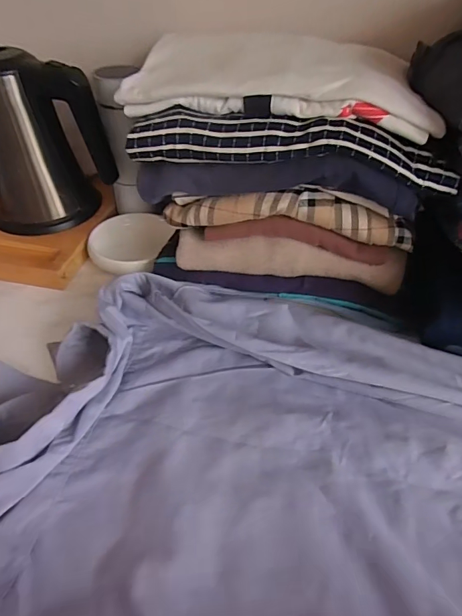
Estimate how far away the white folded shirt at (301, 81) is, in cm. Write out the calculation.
Opposite edges: (114, 93), (444, 124)
Physical size ~ 32.5 cm
Apparent size = sqrt((444 - 114)**2 + (124 - 93)**2) = 331 px
Focal length ~ 420 px
Distance from the camera = focal length * physical size / apparent size = 420 * 32.5 / 331 = 41.2 cm
